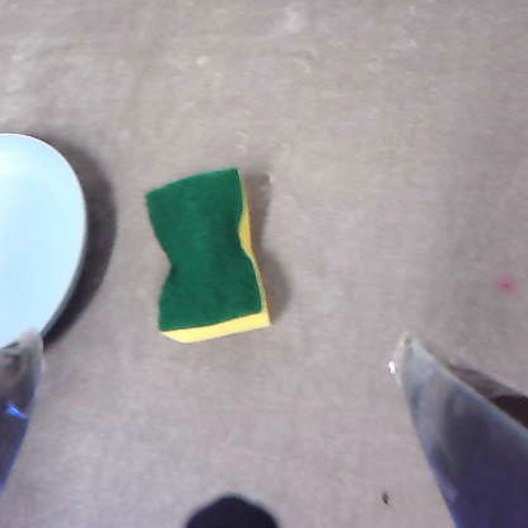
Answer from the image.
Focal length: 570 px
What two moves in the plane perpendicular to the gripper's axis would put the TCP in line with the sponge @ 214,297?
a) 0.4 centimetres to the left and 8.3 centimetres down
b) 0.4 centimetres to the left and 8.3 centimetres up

a

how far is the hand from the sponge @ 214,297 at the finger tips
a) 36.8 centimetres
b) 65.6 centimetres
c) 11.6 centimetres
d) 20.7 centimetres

d

